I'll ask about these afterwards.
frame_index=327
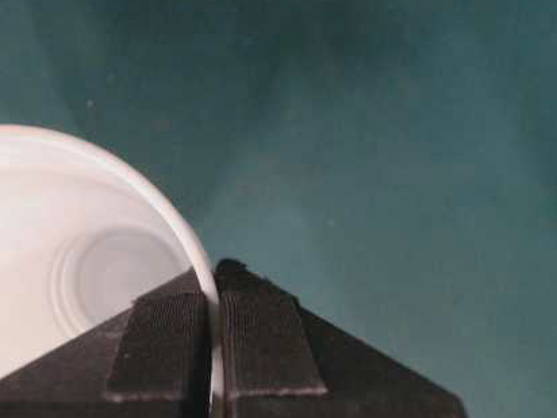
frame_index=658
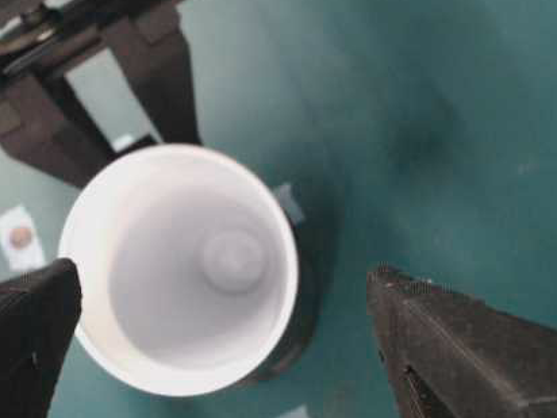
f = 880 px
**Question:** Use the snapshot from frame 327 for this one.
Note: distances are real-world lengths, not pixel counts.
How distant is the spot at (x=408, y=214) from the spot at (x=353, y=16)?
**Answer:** around 0.058 m

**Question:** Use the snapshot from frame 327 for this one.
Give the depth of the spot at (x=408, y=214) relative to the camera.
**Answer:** around 0.255 m

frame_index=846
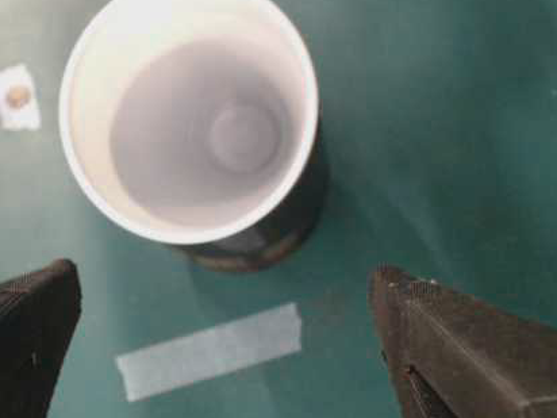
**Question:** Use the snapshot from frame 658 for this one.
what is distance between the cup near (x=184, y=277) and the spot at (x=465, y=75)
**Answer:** around 0.143 m

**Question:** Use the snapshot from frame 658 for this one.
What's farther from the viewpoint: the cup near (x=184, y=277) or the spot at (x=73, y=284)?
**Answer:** the cup near (x=184, y=277)

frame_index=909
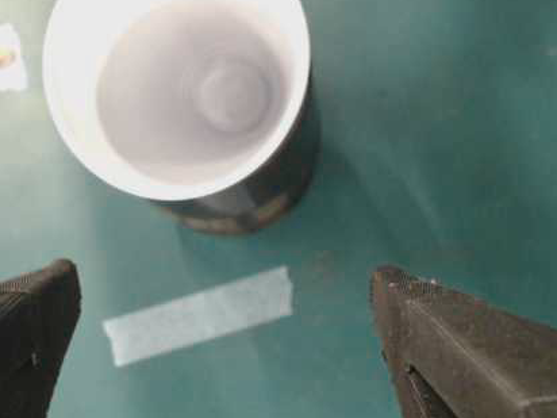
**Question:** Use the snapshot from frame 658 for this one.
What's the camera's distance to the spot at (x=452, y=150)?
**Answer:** around 0.363 m

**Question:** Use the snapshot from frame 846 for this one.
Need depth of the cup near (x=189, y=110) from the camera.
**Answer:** around 0.325 m

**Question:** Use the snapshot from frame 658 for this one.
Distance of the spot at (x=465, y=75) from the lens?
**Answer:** around 0.371 m

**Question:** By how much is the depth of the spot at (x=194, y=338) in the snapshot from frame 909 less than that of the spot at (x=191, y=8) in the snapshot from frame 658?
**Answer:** 0.089 m

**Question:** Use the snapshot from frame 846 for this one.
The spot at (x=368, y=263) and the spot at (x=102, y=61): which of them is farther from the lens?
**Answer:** the spot at (x=368, y=263)

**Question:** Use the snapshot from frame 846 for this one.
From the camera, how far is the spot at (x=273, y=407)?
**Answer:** around 0.317 m

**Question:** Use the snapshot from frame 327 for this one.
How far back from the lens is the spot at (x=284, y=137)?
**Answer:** around 0.254 m

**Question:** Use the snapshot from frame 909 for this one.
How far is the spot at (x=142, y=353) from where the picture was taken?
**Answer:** around 0.321 m

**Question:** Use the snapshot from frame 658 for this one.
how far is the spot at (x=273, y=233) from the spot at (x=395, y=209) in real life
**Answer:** around 0.082 m

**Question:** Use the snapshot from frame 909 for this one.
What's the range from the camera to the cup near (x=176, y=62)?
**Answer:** around 0.315 m

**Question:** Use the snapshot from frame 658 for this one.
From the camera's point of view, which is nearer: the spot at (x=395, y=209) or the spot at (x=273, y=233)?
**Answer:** the spot at (x=273, y=233)

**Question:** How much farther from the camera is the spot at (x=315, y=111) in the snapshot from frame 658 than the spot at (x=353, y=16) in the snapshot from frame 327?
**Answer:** 0.131 m

